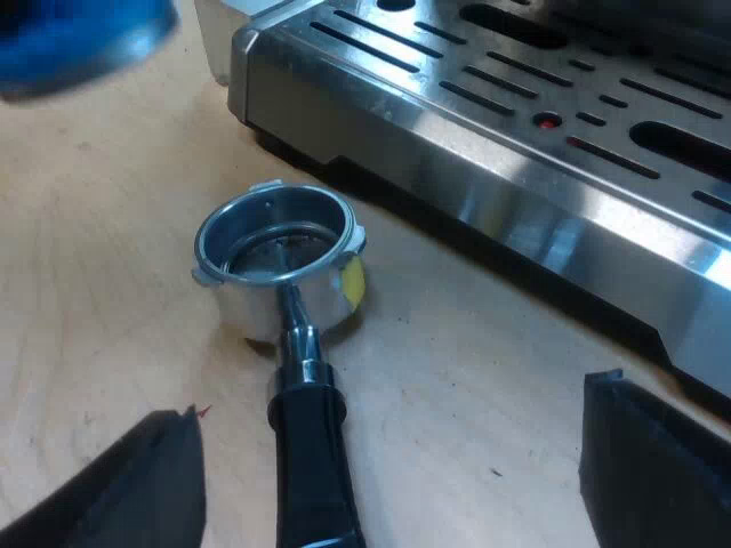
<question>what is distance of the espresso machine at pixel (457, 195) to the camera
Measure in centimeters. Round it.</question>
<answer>I'd estimate 27cm.</answer>
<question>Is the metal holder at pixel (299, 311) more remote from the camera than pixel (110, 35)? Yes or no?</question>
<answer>yes</answer>
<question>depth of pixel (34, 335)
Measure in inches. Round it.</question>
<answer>It's 11in away.</answer>
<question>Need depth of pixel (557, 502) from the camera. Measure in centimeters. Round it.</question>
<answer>Looks like 22cm.</answer>
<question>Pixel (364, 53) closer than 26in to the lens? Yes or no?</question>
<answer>yes</answer>
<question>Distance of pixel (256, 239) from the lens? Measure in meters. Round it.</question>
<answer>Approximately 0.28m.</answer>
